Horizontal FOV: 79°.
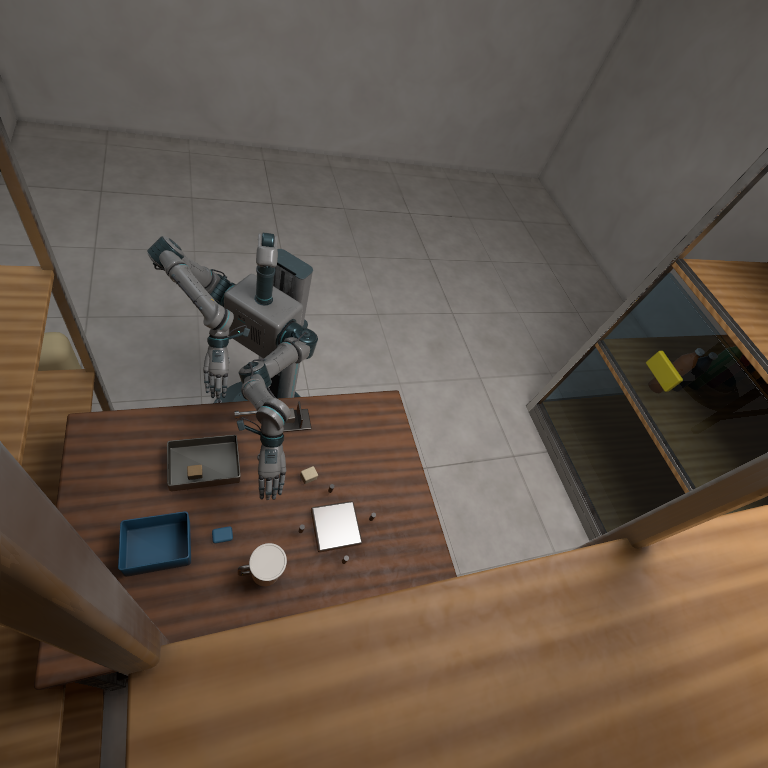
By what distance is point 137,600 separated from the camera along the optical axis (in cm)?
130.2

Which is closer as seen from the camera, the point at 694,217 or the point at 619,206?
the point at 694,217

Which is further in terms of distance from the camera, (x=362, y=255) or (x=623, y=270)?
(x=623, y=270)

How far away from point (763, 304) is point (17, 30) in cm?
471.8

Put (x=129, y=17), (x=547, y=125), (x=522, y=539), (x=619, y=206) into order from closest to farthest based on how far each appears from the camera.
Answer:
1. (x=522, y=539)
2. (x=129, y=17)
3. (x=619, y=206)
4. (x=547, y=125)

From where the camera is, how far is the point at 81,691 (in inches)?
67.74

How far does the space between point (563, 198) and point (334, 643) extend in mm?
5235

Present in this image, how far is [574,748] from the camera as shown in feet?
1.62

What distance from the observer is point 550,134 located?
4.76m

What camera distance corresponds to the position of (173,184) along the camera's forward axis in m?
3.56

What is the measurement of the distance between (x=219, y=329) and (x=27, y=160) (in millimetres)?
3090

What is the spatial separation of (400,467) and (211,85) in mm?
3554

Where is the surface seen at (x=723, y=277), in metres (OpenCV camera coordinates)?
(1.566, -0.491, 2.145)

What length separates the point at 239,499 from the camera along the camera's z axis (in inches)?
60.34

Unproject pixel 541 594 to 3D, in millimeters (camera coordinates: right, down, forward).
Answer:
(198, 264, 583)

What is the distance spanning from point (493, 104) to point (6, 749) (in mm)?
5153

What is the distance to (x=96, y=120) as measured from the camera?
365.1 cm

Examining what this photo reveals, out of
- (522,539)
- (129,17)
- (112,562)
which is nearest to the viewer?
(112,562)

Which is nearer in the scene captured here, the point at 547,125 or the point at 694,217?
the point at 694,217

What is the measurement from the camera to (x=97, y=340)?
2.63 m

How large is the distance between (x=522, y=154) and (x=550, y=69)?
0.80 metres

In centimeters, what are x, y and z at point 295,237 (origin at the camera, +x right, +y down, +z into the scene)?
(-67.9, -112.4, 356.9)

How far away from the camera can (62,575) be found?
0.19 metres
